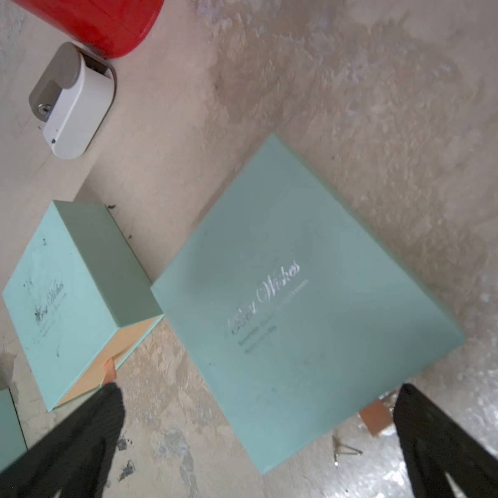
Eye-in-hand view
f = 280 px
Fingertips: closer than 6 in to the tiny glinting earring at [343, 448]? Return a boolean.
True

